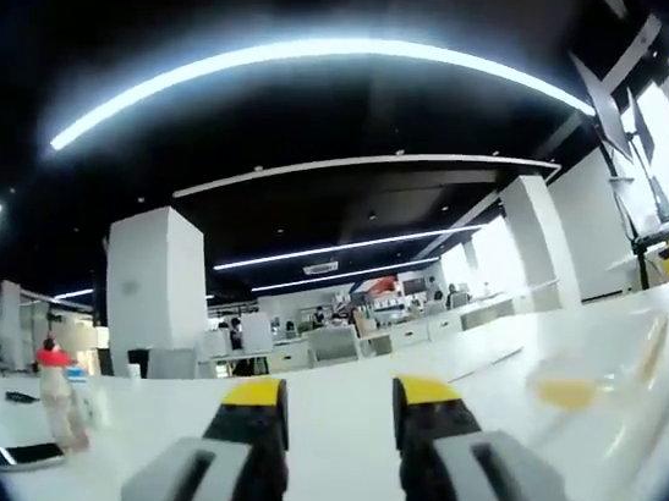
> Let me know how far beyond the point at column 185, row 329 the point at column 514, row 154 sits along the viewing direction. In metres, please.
0.73 metres
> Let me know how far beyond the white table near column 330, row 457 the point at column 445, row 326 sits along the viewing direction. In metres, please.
2.19 metres
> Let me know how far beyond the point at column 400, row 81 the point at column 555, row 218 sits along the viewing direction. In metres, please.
1.40 metres
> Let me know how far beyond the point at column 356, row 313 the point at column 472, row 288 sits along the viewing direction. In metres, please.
2.64 metres
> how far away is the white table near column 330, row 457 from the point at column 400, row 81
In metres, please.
2.66 metres
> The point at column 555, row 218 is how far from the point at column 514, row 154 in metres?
1.49 metres
